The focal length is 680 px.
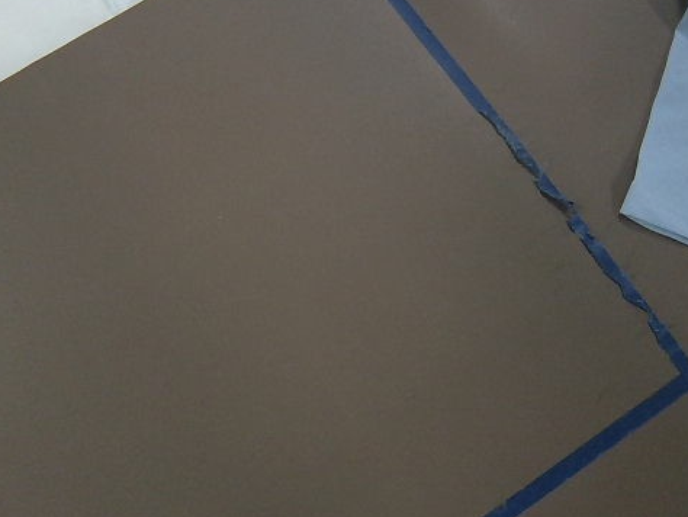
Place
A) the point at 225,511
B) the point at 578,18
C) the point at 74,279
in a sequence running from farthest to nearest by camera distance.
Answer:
the point at 578,18, the point at 74,279, the point at 225,511

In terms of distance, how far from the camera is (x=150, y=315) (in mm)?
412

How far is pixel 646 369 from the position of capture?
0.399 m

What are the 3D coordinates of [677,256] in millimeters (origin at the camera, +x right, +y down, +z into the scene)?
(203, -1, 414)

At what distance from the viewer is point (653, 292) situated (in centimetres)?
41.0

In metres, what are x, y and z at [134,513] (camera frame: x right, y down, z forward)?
(-0.119, 0.144, 0.387)

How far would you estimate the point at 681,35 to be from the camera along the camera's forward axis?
448 mm

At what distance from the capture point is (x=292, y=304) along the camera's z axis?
0.412 meters

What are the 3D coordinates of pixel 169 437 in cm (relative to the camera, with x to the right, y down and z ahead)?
(-10.2, 10.4, 39.6)

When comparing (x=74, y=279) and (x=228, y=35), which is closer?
(x=74, y=279)

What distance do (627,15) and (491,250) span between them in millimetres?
192

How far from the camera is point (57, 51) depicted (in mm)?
453

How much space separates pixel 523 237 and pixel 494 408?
4.14 inches

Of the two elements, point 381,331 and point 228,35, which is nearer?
point 381,331

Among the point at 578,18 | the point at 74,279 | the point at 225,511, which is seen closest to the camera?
the point at 225,511

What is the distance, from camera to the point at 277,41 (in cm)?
45.2

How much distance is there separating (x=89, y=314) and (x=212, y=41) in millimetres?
198

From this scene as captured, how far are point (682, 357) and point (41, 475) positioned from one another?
1.242 feet

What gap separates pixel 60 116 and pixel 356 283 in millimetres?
226

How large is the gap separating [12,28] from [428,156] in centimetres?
38.0

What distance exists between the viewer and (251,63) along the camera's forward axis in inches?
17.66

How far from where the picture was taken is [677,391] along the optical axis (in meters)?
0.396

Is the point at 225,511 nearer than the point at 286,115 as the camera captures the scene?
Yes
